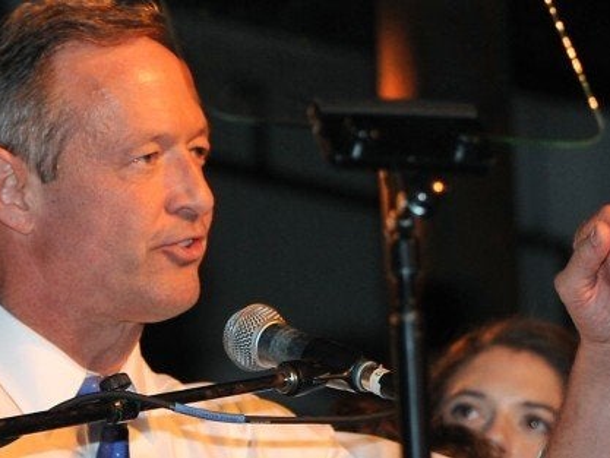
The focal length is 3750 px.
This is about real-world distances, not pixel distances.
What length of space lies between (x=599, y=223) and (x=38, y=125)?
3.89ft

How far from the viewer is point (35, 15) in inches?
216

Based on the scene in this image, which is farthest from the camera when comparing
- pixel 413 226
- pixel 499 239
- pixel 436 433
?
pixel 499 239

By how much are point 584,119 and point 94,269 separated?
3.09m

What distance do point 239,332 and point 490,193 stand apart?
4.29 m

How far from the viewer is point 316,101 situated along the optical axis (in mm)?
3545

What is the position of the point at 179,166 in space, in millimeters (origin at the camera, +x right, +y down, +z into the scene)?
(-173, -87, 5151)

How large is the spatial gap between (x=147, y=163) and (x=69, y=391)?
0.34 m

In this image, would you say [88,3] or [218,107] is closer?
[88,3]

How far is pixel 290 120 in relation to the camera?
23.3 feet

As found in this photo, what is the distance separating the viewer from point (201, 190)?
510 centimetres

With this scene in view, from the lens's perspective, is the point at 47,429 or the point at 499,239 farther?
the point at 499,239

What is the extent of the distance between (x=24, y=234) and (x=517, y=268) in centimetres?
359

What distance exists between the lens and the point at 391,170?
11.4 ft

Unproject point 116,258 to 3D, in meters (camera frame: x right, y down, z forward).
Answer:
(-0.26, 0.04, 5.09)

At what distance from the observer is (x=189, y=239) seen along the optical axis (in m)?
5.06

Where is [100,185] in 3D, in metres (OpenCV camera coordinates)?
(-0.28, -0.06, 5.17)

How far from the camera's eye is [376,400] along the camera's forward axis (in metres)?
6.44

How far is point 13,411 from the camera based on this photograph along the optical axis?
16.4 feet

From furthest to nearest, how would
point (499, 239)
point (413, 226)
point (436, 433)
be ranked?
point (499, 239)
point (436, 433)
point (413, 226)

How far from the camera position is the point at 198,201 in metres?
5.08

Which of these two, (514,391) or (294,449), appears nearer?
(294,449)

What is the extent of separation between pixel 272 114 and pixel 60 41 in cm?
169
